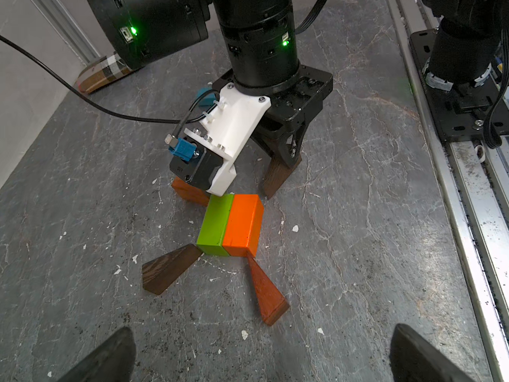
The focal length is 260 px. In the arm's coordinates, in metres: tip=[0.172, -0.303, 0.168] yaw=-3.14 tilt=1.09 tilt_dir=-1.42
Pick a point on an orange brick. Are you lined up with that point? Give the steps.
Orange brick: pixel (243, 225)
Spot straight below the gripper: (312, 368)
Error right in the picture ≈ -0.055 m
Error up in the picture ≈ 0.119 m
Picture right, in the arm's axes = (cos(yaw), sin(yaw)) = (cos(-3.14), sin(-3.14)) = (-1.000, -0.002)
Picture up, in the arm's axes = (-sin(yaw), cos(yaw)) = (0.002, -1.000)
Move = error right × picture right + error up × picture up = -0.055 × (-1.000, -0.002) + 0.119 × (0.002, -1.000) = (0.055, -0.119) m
Goal = tip + move = (0.172, -0.303) + (0.055, -0.119) = (0.227, -0.422) m
Distance to move = √(0.055² + (-0.119)²) = 0.131 m
Lined up (within 0.02 m)? 0.131 ≥ 0.02, so no
